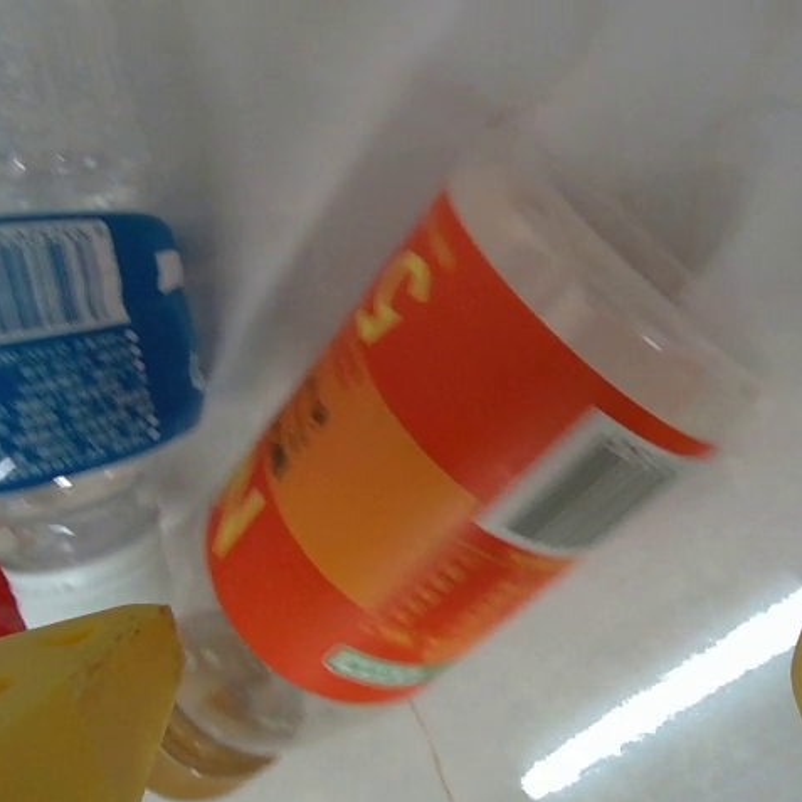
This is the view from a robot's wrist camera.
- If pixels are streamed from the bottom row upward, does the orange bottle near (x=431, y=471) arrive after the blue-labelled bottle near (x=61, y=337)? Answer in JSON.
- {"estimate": "no"}
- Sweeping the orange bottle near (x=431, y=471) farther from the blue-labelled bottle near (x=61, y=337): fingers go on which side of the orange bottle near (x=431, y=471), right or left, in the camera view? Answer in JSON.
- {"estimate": "left"}
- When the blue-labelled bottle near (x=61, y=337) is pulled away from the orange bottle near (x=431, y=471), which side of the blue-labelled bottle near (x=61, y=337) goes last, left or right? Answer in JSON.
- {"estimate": "right"}
